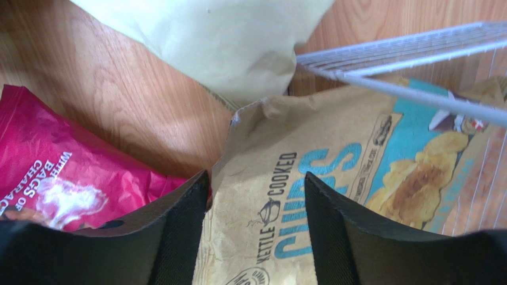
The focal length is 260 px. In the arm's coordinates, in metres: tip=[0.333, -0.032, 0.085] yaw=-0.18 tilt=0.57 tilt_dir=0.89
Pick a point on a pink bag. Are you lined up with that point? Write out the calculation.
Pink bag: at (74, 184)
Spot straight below the gripper: (251, 169)
Error right in the picture ≈ -0.105 m
Error up in the picture ≈ -0.009 m
Picture right, in the arm's axes = (cos(yaw), sin(yaw)) = (cos(-0.18), sin(-0.18)) = (0.984, -0.179)
Picture up, in the arm's axes = (-sin(yaw), cos(yaw)) = (0.179, 0.984)
Move = error right * picture right + error up * picture up = -0.105 * (0.984, -0.179) + (-0.009) * (0.179, 0.984) = (-0.105, 0.010) m
Goal = tip + move = (0.333, -0.032) + (-0.105, 0.010) = (0.228, -0.022) m
Distance to move = sqrt((-0.105)^2 + 0.010^2) = 0.105 m
Lined up (within 0.02 m)? 0.105 >= 0.02, so no
